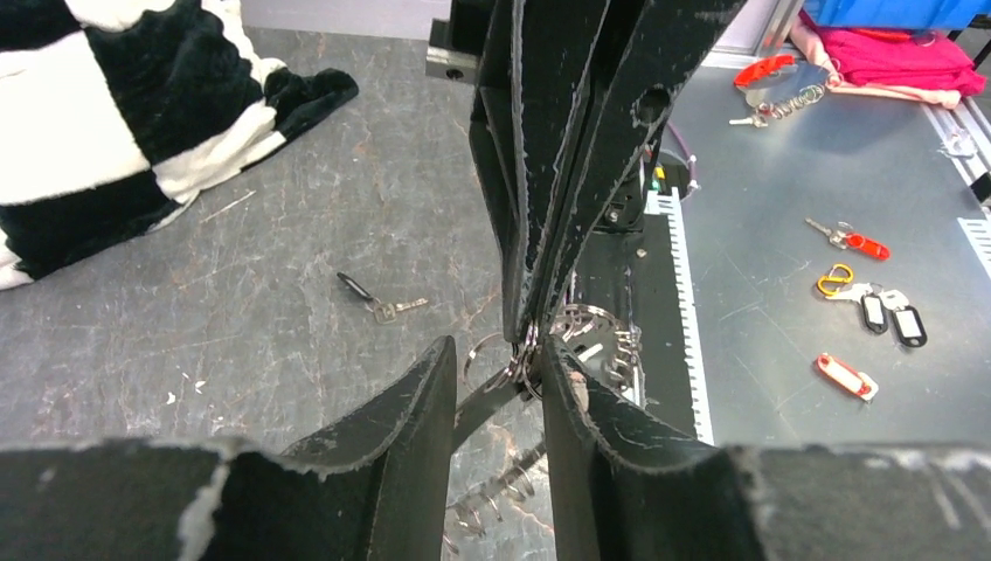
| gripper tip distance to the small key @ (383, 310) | 37 cm. |
